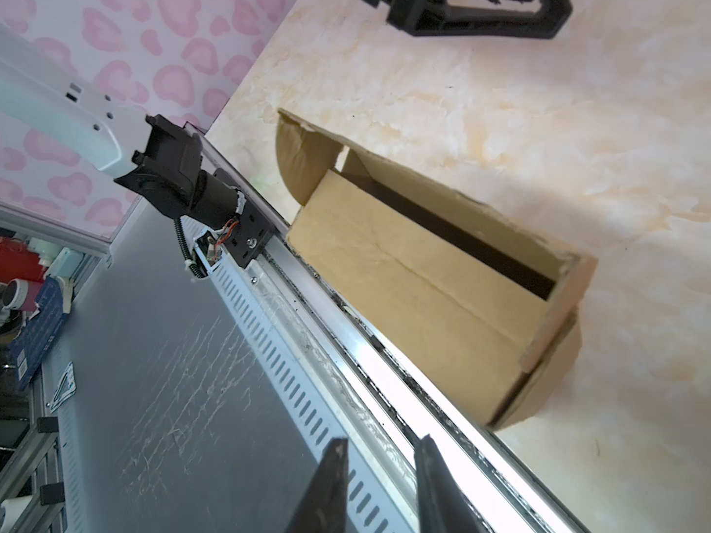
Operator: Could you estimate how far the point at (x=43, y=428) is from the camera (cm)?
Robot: 59.7 cm
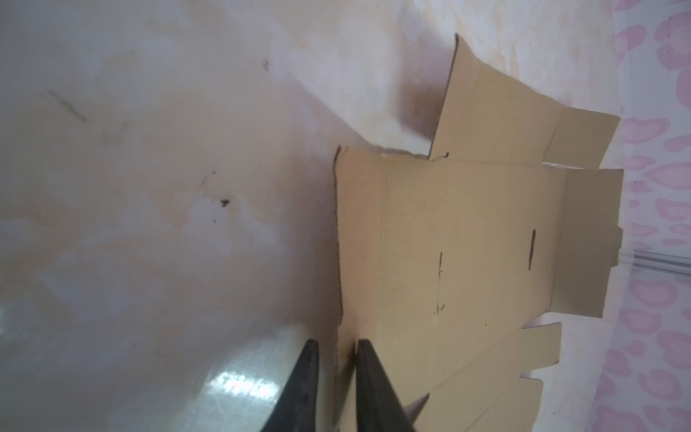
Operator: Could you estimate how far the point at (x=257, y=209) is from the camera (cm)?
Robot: 9.3 cm
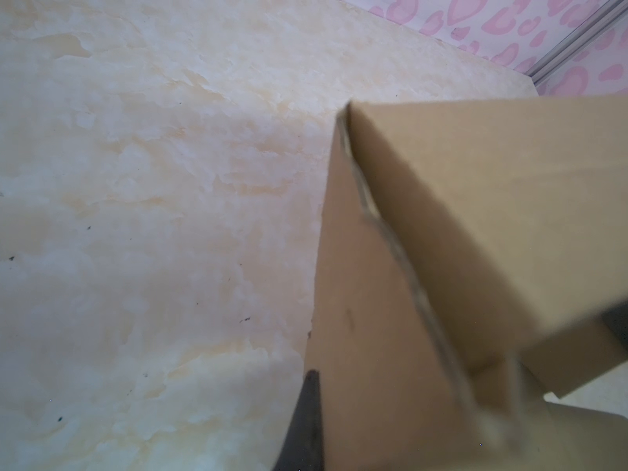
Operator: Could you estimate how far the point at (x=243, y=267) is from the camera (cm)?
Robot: 25.1 cm
